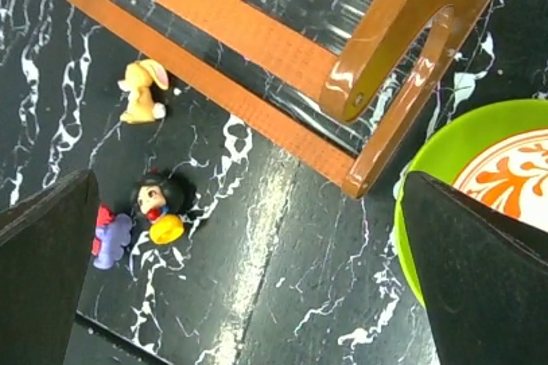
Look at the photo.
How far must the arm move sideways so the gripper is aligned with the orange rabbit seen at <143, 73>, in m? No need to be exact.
0.08 m left
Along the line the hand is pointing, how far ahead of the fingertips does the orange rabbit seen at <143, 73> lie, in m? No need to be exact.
0.20 m
